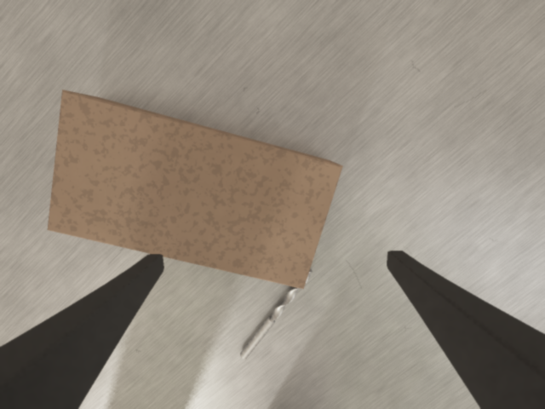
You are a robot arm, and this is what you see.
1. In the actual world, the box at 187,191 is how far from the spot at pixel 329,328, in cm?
13.1 cm.
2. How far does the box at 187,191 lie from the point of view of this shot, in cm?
14.6 cm.
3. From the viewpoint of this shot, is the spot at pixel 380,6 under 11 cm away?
No.
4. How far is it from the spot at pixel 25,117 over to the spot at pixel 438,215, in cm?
24.2 cm.
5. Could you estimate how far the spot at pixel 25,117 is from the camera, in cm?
16.5 cm.
